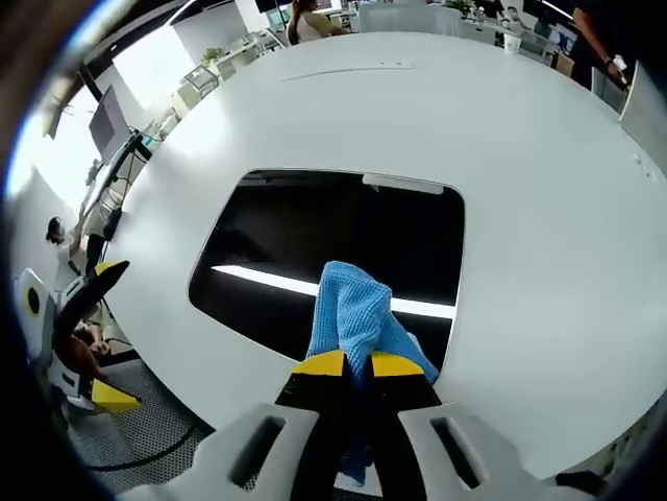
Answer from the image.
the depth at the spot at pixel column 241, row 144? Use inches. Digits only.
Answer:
10.8
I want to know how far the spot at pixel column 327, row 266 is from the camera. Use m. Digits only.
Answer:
0.135
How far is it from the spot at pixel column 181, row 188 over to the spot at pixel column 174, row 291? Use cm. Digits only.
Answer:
18.5
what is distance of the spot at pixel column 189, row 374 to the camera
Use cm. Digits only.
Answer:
14.7
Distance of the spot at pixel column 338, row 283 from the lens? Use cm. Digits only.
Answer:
12.8
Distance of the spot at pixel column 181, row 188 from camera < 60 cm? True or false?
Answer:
True
